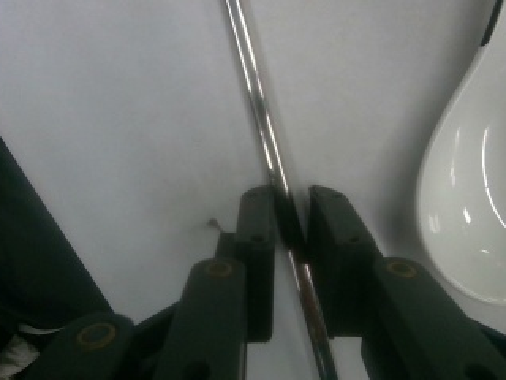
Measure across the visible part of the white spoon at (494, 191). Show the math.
Physical size ≈ 7.1 cm
Edges: (494, 29), (494, 303)
Size in pixels = 303 − 29 = 274 px
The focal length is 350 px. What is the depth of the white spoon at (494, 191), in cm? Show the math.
Depth = focal length × physical size / size in pixels = 350 × 7.1 / 274 = 9.1 cm
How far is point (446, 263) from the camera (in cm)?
9.0
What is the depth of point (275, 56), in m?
0.100
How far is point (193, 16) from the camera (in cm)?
9.8
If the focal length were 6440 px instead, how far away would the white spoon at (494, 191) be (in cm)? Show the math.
Depth = focal length × physical size / size in pixels = 6440 × 7.1 / 274 = 166.9 cm
